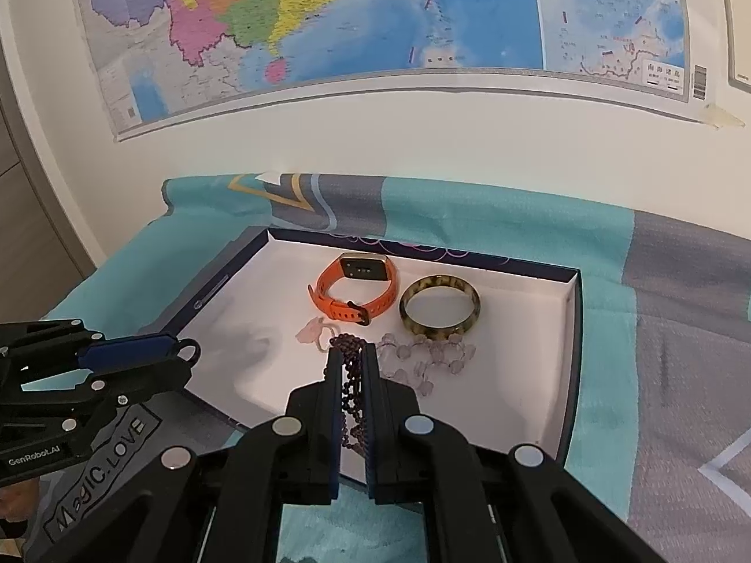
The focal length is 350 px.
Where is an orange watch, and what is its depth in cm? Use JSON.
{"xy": [357, 265], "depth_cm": 30.1}
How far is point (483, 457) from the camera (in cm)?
7.2
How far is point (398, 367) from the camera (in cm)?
22.8
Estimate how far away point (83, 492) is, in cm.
17.7
